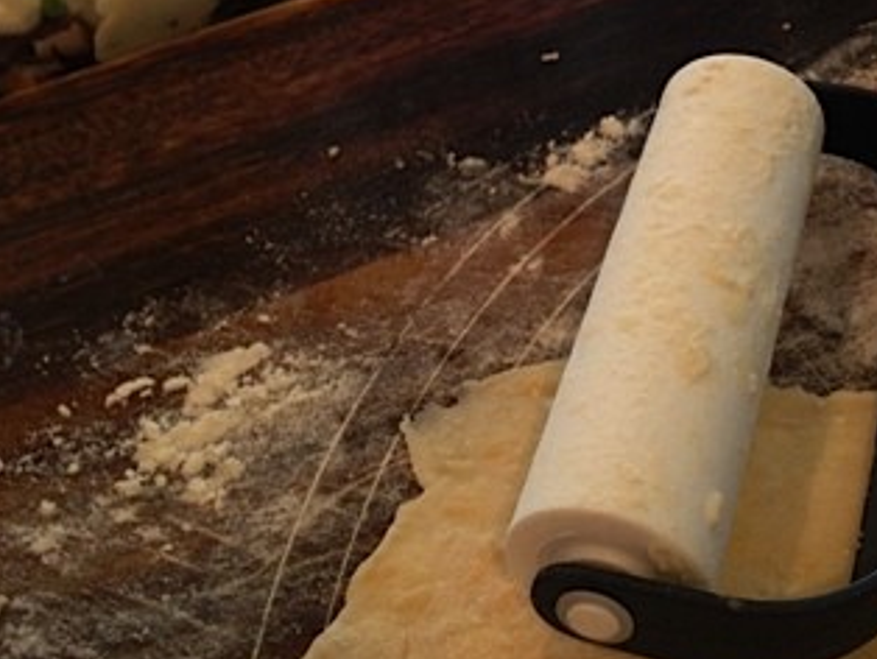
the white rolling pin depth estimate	44.4 centimetres
